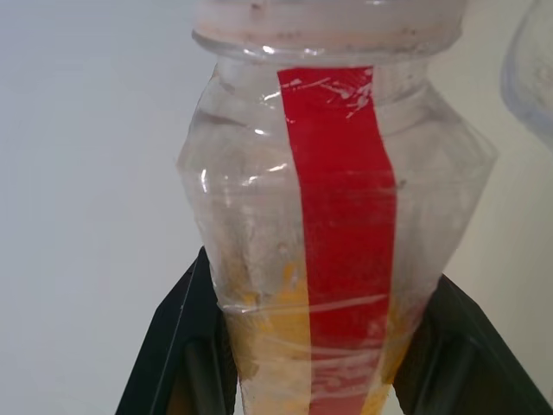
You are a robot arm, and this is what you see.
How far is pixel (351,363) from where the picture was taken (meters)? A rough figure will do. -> 0.06
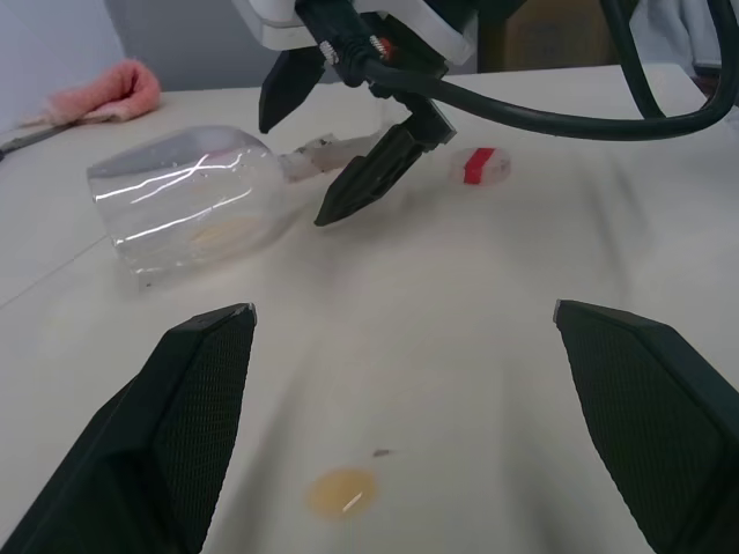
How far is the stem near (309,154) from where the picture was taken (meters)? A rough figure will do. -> 0.30
